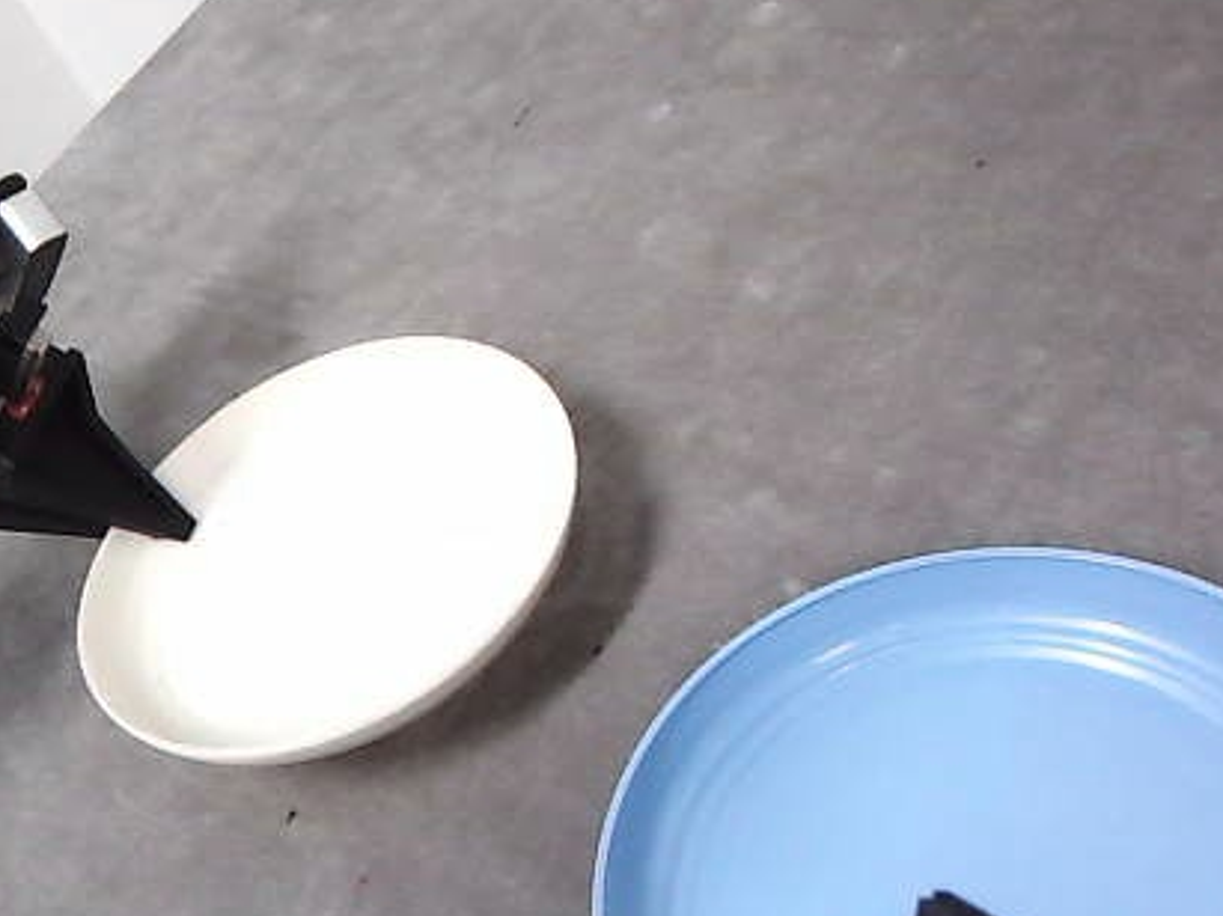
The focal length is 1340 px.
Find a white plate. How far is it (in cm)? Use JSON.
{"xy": [379, 501], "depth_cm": 51.2}
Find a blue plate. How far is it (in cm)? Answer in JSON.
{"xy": [1087, 742], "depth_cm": 35.7}
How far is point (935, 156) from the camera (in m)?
0.51
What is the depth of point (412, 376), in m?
0.52
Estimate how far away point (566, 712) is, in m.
0.44
